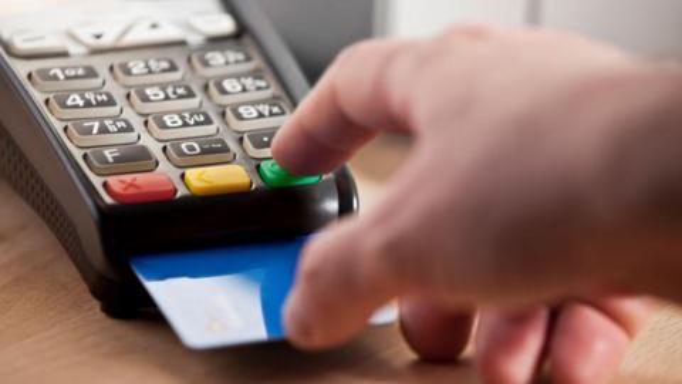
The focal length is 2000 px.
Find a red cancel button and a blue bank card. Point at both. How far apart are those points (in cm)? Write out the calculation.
Red cancel button: at (139, 188), depth ≈ 44.3 cm
Blue bank card: at (225, 292), depth ≈ 42.6 cm
Gap in the image plane ≈ 3.0 cm
Depth gap = 44.3 - 42.6 = 1.7 cm
Straight-line distance = sqrt(gap in the image plane^2 + depth gap^2) = sqrt(3.0^2 + 1.7^2) = 3.4 cm
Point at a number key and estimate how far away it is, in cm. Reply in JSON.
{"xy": [84, 105], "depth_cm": 47.5}
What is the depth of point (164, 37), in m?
0.52
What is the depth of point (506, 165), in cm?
33.4
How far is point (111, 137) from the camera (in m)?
0.47
